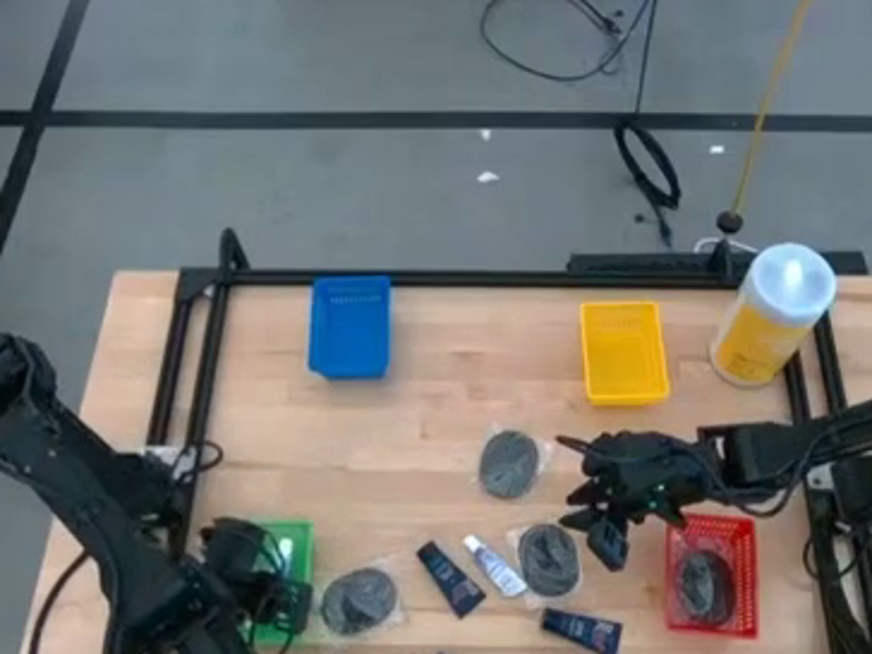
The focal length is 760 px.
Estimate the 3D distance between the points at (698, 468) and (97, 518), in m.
0.57
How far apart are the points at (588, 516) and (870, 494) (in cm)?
33.4
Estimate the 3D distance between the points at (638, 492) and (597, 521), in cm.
5.8
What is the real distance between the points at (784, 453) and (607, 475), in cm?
18.0
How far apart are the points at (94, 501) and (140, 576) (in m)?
0.08
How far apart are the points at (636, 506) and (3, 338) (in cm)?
65.9
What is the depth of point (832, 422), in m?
0.75
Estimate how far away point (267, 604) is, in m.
0.85
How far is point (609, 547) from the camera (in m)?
0.82
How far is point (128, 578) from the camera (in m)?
0.68
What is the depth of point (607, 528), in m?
0.83
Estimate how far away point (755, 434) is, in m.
0.79
